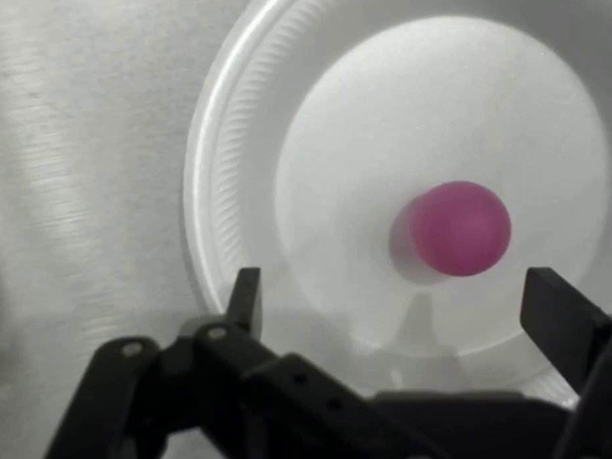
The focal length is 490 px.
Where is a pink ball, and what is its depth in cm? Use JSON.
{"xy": [461, 228], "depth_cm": 18.0}
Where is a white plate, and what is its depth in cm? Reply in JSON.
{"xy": [373, 108], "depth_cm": 20.5}
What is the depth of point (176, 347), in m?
0.12
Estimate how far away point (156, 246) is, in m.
0.21
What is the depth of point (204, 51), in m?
0.20
